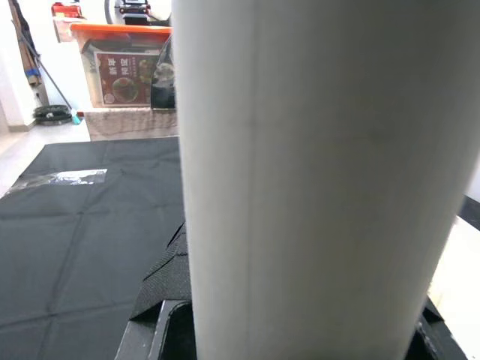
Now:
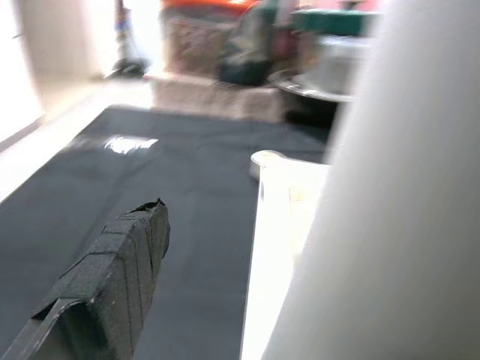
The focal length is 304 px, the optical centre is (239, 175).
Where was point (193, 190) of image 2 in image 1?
[161, 204]
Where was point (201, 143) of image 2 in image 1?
[156, 162]
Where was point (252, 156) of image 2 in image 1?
hidden
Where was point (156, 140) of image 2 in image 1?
[108, 167]
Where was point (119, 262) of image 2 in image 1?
on the gripper
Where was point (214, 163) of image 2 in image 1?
[175, 176]
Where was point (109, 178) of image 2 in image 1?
[68, 211]
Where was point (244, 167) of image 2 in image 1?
hidden
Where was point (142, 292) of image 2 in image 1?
on the gripper
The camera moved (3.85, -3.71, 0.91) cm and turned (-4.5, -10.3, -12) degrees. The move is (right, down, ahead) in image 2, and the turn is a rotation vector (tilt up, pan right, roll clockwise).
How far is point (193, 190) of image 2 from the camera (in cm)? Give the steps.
Match in image 1: (161, 204)
Lens distortion: small
Without the rotation = (161, 204) rotated by (4.5, 10.3, 12) degrees = (215, 169)
Shift in x = 215 - 193 = 22 px
Pixels from centre = 215 - 239 = -24 px
Depth = (focal length × move right - pixels from centre × move ahead) / shift = (304 × 3.85 - (-24) × 0.91) / 22 = (1170.4 - (-21.84)) / 22 = 1192.24 / 22 = 54.2 cm
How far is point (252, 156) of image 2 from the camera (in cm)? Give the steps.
Match in image 1: hidden, so can't triangulate
Depth by eye ≈ 64.5 cm
